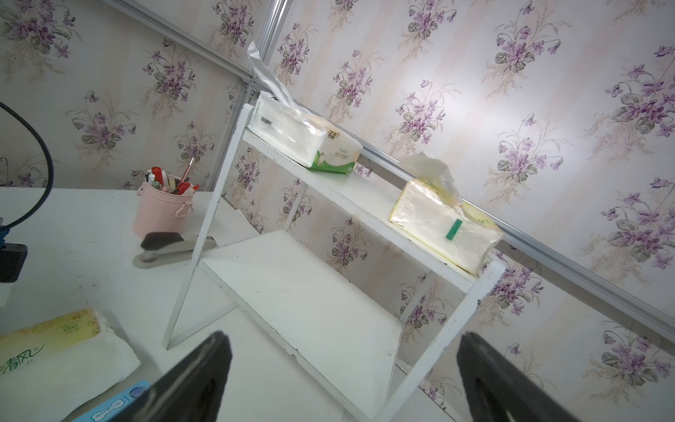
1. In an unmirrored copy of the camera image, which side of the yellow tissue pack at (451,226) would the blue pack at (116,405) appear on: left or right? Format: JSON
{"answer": "left"}
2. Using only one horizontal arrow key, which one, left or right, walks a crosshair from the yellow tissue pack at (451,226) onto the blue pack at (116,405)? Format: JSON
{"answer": "left"}
